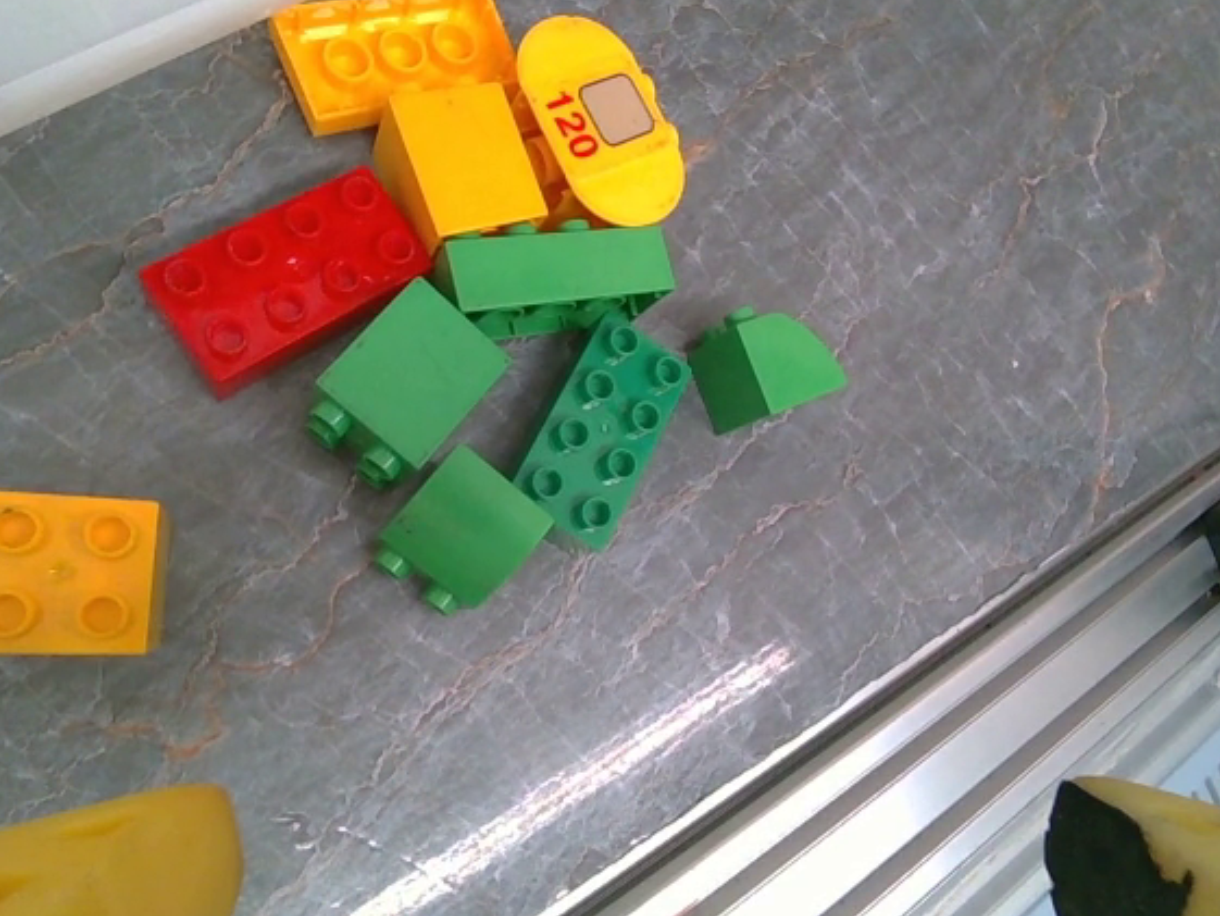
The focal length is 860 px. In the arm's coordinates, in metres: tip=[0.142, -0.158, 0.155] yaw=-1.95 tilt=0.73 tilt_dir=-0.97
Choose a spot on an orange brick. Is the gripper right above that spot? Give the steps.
Orange brick: at (66, 571)
Going straight down, the gripper lands at: (390, 710)
Gap right in the image ≈ -0.070 m
Gap up in the image ≈ 0.033 m
Image right, in the arm's axes = (cos(yaw), sin(yaw)) = (cos(-1.95), sin(-1.95)) = (-0.370, -0.929)
Image up, in the arm's axes = (-sin(yaw), cos(yaw)) = (0.929, -0.370)
Move = gap right × image right + gap up × image up = -0.070 × (-0.370, -0.929) + 0.033 × (0.929, -0.370) = (0.057, 0.053) m
New position = tip + move = (0.142, -0.158) + (0.057, 0.053) = (0.199, -0.105) m
Length of the move = √(0.057² + 0.053²) = 0.078 m
Lined up (within 0.02 m)? 0.078 ≥ 0.02, so no
